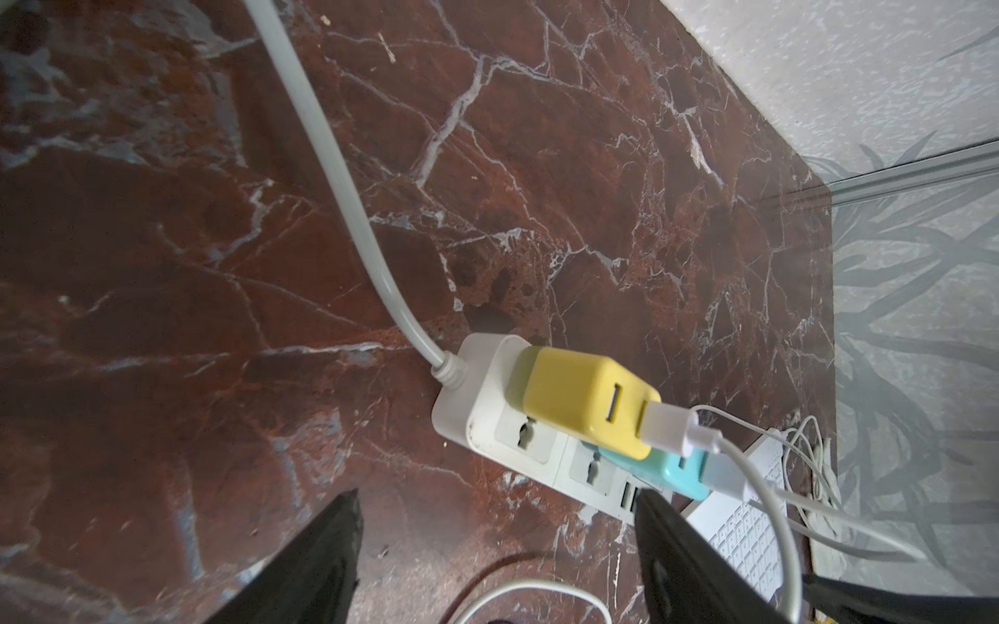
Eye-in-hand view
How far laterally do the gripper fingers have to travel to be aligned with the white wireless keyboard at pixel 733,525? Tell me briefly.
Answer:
Maybe 218 millimeters to the right.
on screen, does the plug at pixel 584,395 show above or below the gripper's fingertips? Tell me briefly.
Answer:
The plug at pixel 584,395 appears above the gripper's fingertips in the camera image.
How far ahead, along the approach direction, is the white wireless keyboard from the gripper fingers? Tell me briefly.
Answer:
140 millimeters in the pointing direction.
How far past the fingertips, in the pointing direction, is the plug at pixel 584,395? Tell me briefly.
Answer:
It's 32 millimeters.
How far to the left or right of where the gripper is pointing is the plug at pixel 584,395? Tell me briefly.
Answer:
30 millimeters to the right.
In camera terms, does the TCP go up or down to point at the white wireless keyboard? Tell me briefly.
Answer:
Down from the camera's view.
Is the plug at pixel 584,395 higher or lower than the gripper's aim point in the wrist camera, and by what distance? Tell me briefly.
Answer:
9 millimeters up.
